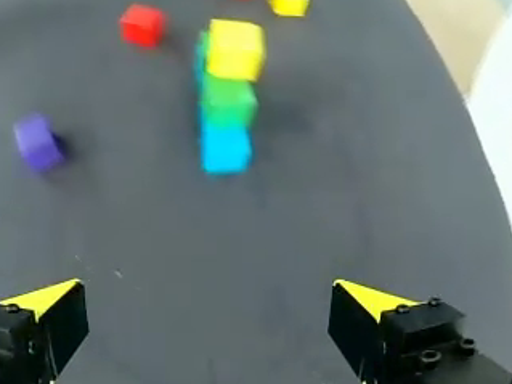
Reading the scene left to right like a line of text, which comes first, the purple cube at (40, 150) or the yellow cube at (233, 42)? the purple cube
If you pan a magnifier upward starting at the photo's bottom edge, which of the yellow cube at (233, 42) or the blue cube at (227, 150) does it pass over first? the blue cube
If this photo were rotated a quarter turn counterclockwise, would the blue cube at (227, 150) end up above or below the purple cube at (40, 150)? above
